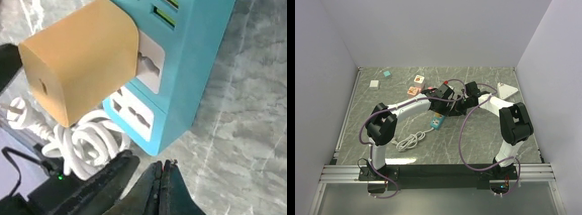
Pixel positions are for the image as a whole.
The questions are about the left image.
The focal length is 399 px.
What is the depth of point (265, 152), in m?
0.21
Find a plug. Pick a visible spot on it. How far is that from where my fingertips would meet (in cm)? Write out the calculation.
Where the fingertips would meet: at (162, 170), depth ≈ 14.9 cm
Plug: at (78, 74), depth ≈ 15.5 cm
Forward = object depth − fingertip depth = 15.5 − 14.9 = 0.6 cm
Right of the fingertips ≈ -3.3 cm
Down from the fingertips ≈ -3.7 cm
Straight-line distance = √(forward² + right² + down²) = √(0.6² + (-3.3)² + (-3.7)²) = 5.0 cm
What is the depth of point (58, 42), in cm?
15.4
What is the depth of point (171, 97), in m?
0.19
